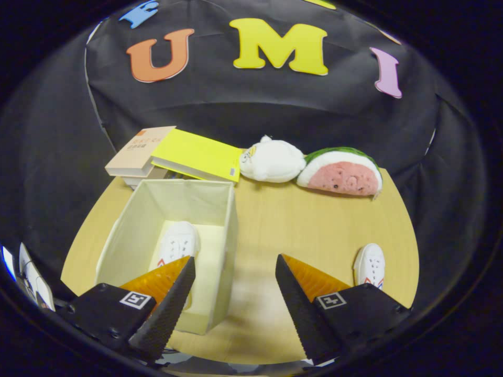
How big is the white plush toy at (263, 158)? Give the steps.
Actual size: about 17.3 cm
Endpoints: (243, 152), (301, 170)
Apparent size = sqrt((301 - 243)^2 + (170 - 152)^2) = 61 px
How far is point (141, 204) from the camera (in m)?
0.312
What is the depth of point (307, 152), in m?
0.692
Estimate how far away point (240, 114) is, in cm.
59.9
